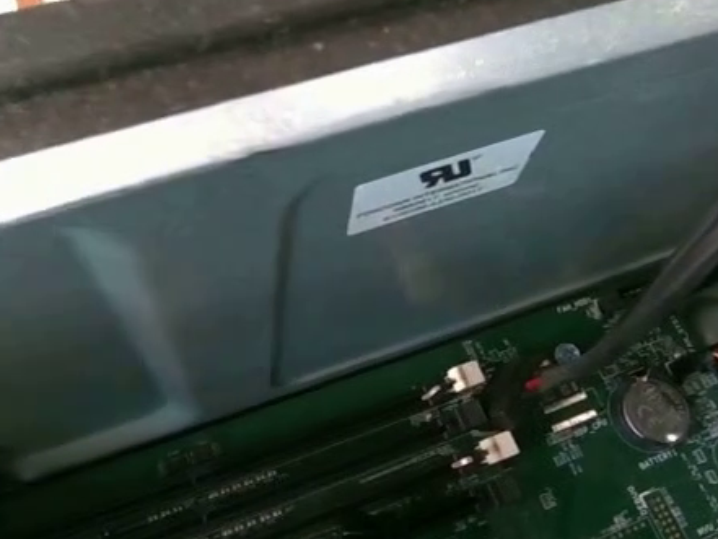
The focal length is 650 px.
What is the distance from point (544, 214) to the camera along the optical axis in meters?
0.133

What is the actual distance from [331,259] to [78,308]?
0.136 ft

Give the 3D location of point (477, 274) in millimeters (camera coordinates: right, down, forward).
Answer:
(28, 1, 156)

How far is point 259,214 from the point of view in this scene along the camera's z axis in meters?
0.084

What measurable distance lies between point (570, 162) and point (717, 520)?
0.456ft

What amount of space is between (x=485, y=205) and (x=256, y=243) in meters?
0.044

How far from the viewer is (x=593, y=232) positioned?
0.160 m

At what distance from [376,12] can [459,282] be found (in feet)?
0.347

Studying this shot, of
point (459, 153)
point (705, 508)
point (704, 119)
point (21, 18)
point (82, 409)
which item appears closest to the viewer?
point (21, 18)

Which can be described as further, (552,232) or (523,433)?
(523,433)

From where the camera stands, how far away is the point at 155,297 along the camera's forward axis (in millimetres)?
97

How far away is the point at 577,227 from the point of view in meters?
0.150

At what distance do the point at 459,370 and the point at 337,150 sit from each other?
0.117 meters

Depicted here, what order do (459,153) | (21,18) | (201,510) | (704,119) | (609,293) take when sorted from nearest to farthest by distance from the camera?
(21,18) → (459,153) → (704,119) → (201,510) → (609,293)

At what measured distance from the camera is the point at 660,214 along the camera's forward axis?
0.167 meters

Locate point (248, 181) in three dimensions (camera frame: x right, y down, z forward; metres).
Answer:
(-0.013, -0.010, 0.074)

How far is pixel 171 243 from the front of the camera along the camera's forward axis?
8.3cm

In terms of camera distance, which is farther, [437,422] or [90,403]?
[437,422]

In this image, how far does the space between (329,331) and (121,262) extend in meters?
0.073

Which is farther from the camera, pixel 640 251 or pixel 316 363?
pixel 640 251

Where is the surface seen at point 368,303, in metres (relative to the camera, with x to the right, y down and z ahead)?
(0.002, 0.007, 0.143)

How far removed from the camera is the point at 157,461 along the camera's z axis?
178 millimetres

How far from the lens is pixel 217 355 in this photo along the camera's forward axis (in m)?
0.134
